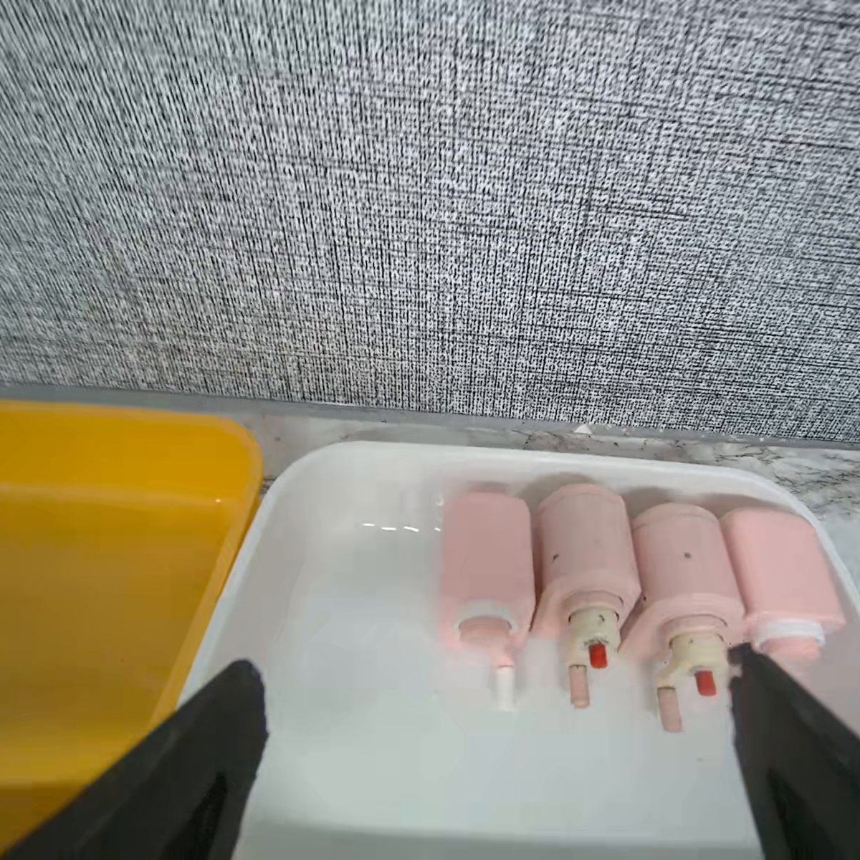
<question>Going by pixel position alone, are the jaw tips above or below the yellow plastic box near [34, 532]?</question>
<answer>below</answer>
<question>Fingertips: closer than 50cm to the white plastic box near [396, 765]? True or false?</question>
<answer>true</answer>
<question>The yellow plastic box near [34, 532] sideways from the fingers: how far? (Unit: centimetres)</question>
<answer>left by 32.7cm</answer>
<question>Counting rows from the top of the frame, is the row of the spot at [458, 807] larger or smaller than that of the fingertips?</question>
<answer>larger</answer>
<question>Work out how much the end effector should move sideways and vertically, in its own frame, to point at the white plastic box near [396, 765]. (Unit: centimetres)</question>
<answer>left by 5.6cm, down by 19.2cm</answer>
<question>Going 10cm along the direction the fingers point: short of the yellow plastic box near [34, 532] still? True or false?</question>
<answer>true</answer>
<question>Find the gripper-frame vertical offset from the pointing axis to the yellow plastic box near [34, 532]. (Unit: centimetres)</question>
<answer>down by 13.0cm</answer>
